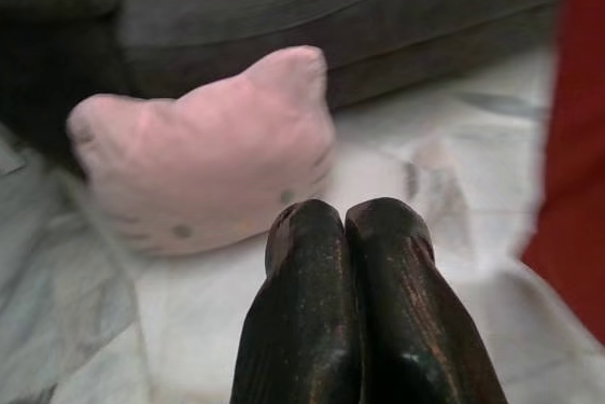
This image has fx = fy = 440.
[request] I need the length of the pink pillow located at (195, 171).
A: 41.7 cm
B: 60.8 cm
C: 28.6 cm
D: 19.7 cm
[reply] A
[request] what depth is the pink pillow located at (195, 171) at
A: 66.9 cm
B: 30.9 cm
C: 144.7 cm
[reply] A
